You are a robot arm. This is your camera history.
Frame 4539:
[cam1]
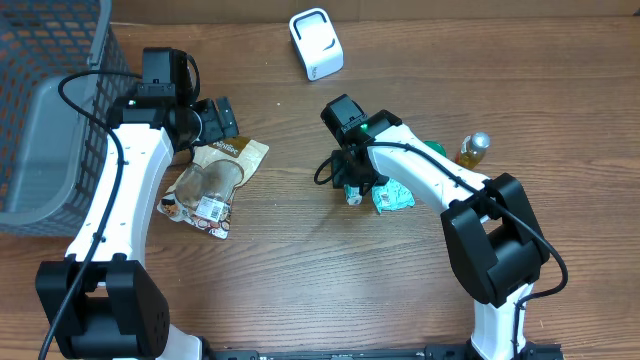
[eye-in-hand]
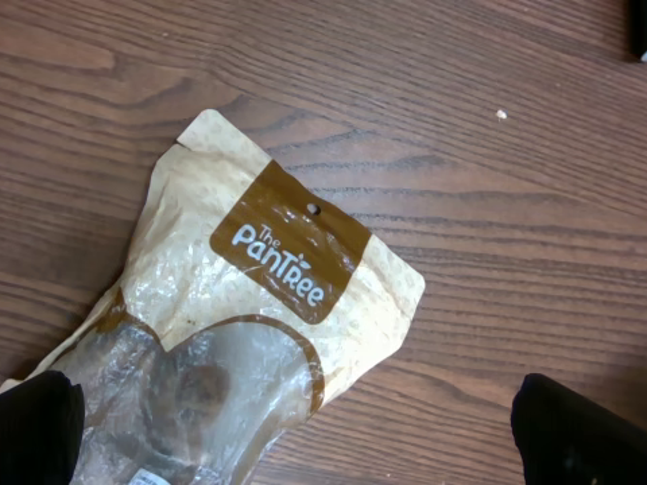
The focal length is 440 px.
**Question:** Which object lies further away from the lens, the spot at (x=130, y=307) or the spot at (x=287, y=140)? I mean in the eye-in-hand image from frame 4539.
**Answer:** That's the spot at (x=287, y=140).

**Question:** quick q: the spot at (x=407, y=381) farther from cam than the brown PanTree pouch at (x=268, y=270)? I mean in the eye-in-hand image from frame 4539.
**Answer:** Yes.

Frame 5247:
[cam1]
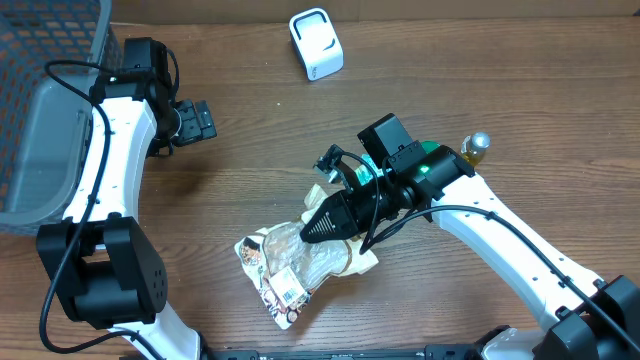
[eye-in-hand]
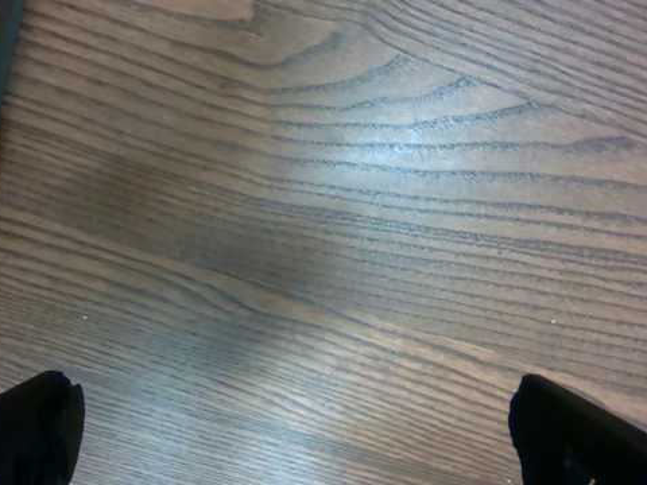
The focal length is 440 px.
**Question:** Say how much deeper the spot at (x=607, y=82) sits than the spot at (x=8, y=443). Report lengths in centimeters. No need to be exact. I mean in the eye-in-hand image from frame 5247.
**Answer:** Depth difference is 14 centimeters.

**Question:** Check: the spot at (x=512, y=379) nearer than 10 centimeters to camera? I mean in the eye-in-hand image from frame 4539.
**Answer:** No.

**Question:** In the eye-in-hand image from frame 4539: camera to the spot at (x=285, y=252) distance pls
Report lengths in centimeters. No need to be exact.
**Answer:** Around 21 centimeters.

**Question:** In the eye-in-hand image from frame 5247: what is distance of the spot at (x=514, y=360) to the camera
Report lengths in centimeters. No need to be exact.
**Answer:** 24 centimeters, roughly.

